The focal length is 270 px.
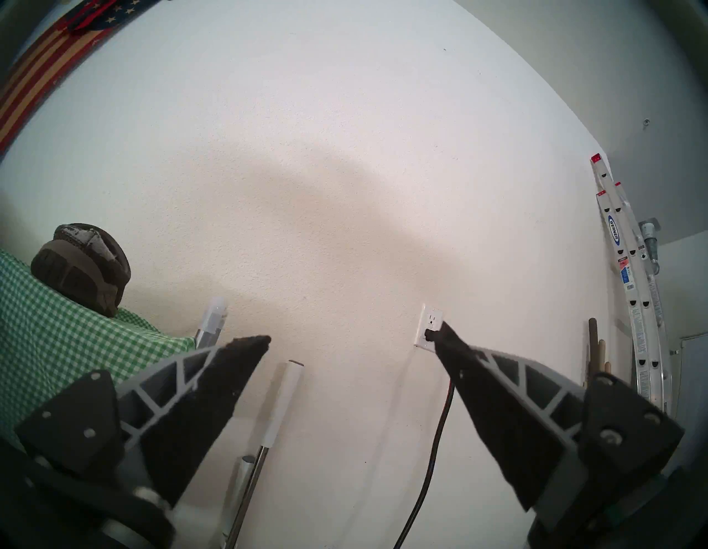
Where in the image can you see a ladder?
(628,287)

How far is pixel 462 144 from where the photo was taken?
92.5 centimetres

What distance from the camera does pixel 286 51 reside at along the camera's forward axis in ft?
2.325

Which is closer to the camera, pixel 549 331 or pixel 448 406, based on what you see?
pixel 448 406

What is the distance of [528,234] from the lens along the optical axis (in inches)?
38.24

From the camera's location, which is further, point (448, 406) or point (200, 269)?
point (448, 406)

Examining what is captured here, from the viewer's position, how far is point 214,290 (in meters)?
0.505

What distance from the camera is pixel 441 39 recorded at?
1.092 metres

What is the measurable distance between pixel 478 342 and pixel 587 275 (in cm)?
87.7

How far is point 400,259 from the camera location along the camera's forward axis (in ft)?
2.289

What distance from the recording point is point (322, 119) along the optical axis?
27.60 inches

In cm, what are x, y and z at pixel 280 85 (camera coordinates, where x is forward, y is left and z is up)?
(67.5, 18.6, 49.6)

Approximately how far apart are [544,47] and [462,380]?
2317mm

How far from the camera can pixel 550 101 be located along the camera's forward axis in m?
1.488

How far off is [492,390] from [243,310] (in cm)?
51.3

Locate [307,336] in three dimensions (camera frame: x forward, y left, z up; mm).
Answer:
(558, 89, -140)

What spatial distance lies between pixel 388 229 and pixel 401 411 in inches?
17.66

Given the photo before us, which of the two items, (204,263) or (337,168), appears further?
(337,168)
